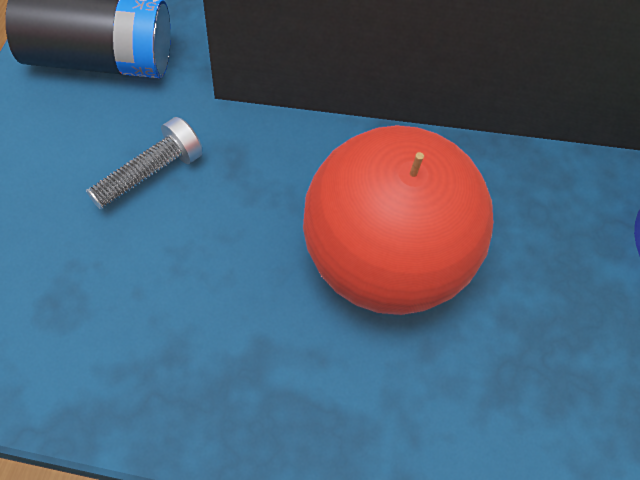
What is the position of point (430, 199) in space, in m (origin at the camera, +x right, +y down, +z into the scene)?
(0.035, -0.013, 0.206)

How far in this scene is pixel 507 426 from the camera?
23.6 cm

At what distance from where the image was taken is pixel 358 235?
207 millimetres

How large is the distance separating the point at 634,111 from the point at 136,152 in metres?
0.21

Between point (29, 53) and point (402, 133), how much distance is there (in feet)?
0.54

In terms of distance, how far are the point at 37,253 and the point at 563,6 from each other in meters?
0.21

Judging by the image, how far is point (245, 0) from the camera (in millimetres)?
241

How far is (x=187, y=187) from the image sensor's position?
0.27 metres

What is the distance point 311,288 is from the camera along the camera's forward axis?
255mm

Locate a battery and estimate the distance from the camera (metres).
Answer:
[91,35], 0.270 metres

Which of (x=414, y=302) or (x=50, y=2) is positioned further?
(x=50, y=2)

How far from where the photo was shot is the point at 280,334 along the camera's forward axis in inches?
9.69

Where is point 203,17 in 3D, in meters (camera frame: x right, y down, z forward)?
(-0.056, -0.107, 0.315)

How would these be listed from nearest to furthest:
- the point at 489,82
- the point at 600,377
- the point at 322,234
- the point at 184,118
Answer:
the point at 322,234 < the point at 600,377 < the point at 489,82 < the point at 184,118

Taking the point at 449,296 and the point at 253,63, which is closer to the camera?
the point at 449,296

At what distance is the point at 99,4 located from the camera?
0.27 metres

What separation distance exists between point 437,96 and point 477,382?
119mm

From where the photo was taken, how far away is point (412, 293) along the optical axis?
213mm
